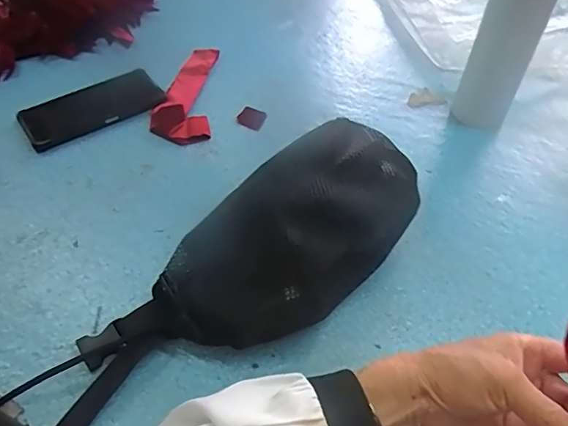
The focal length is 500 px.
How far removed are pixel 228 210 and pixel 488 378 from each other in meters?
0.233

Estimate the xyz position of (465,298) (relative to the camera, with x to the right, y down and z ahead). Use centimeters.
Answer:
(16.1, 7.6, 44.5)

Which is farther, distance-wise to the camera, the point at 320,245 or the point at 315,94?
the point at 315,94

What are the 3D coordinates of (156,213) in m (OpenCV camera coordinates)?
(-0.129, 0.001, 0.503)

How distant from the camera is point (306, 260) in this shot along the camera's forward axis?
38.9 cm

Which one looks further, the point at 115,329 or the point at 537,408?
the point at 115,329

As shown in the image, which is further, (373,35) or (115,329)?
(373,35)

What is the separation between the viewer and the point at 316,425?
0.307 m

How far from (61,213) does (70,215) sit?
0.010m

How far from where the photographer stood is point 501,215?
20.06 inches

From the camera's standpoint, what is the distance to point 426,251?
479mm

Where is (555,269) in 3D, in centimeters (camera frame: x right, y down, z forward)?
(25.1, 5.2, 46.8)

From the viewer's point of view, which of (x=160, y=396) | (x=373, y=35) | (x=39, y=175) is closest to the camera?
(x=160, y=396)

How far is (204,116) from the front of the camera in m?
0.597

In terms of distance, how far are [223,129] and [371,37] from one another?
0.965 ft

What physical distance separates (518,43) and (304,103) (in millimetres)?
243

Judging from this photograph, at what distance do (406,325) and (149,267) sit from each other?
23.4 cm

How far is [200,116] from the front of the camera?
0.598 m

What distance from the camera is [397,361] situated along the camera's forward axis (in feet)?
1.107

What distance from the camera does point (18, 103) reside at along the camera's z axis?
605 mm

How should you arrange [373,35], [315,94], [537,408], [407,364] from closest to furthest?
[537,408] → [407,364] → [315,94] → [373,35]

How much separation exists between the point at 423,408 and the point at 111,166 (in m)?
0.396

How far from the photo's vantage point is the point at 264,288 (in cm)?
38.1
